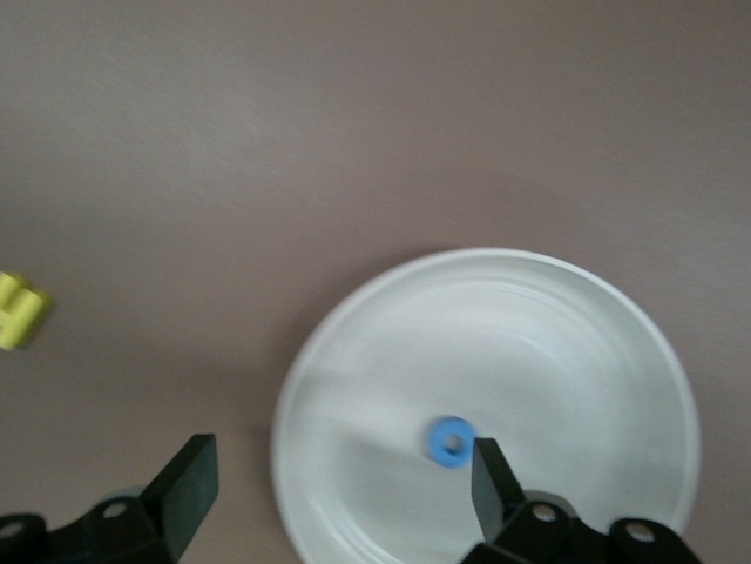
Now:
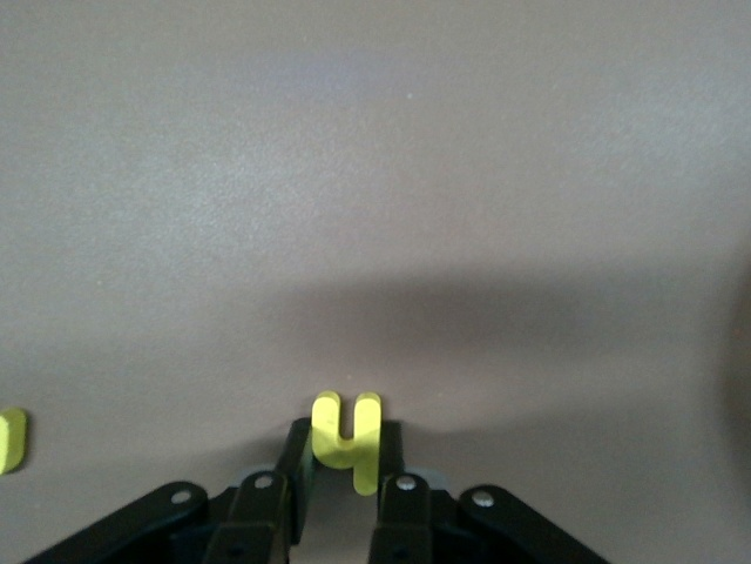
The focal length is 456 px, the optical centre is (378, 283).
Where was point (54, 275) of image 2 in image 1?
out of view
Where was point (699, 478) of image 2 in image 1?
[224, 421]
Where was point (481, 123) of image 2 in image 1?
[171, 135]
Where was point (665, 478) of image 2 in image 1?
[202, 411]
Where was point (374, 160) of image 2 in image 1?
[96, 129]
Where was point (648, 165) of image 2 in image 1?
[266, 208]
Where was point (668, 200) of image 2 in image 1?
[270, 235]
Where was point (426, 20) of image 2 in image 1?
[163, 55]
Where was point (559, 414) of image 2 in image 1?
[150, 340]
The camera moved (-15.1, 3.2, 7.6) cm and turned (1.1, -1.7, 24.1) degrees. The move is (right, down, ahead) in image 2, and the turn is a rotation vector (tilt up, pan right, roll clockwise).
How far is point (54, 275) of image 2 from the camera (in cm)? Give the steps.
In image 1: out of view, so can't triangulate
Depth by eye ≈ 15.6 cm
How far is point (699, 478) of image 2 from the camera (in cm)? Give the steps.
In image 1: (224, 421)
Lens distortion: small
Without the rotation = (224, 421) rotated by (-1.1, 1.7, -24.1) degrees = (309, 478)
Shift in x = 309 - 699 = -390 px
Pixels from centre = 309 - 378 = -69 px
Depth = (focal length × move right - pixels from centre × move ahead) / shift = (456 × (-15.1) - (-69) × 7.6) / (-390) = (-6885.6 - (-524.4)) / (-390) = -6361.2 / (-390) = 16.3 cm
